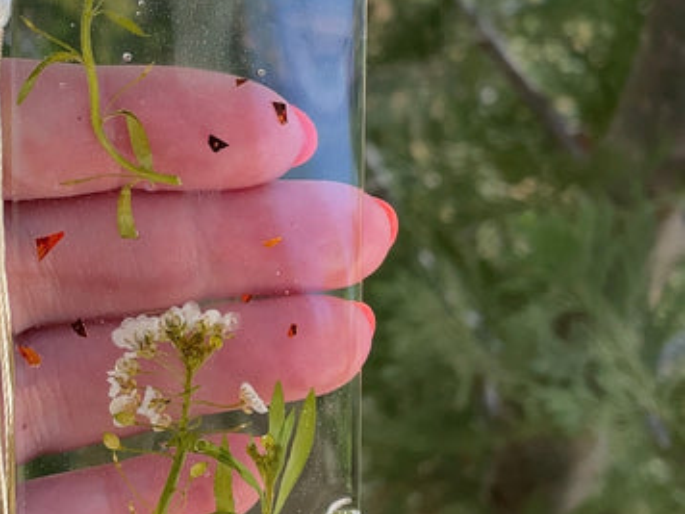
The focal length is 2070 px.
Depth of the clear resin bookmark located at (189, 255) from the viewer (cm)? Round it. That's 24 cm.
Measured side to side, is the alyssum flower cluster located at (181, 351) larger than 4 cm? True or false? False.
